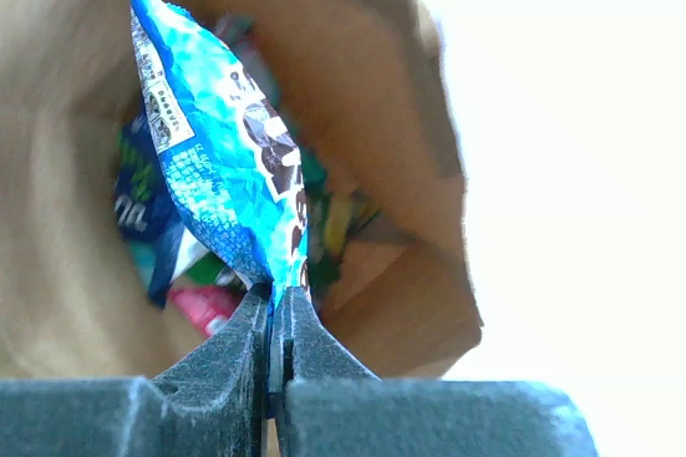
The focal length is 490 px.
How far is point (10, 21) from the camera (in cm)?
21.1
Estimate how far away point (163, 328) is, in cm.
34.0
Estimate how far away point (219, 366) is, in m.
0.085
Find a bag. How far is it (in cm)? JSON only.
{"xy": [24, 289], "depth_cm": 26.2}
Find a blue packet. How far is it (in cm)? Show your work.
Pixel: (228, 156)
Endpoints: (153, 144), (271, 106)
Apparent span = √((271 - 153)² + (144 - 106)²) = 124 px
Actual span ≈ 3.4 cm
Distance from the camera = focal length × actual span / apparent span = 490 × 3.4 / 124 = 13.4 cm
